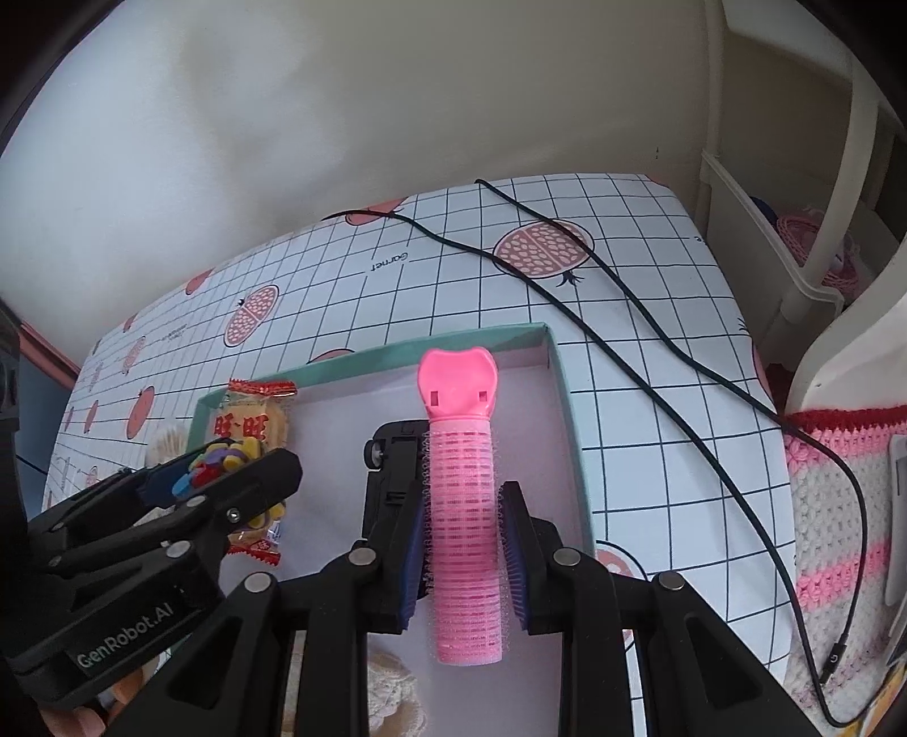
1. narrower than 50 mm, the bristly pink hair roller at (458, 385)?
yep
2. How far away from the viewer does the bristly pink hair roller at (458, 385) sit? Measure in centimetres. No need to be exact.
Around 12 cm.
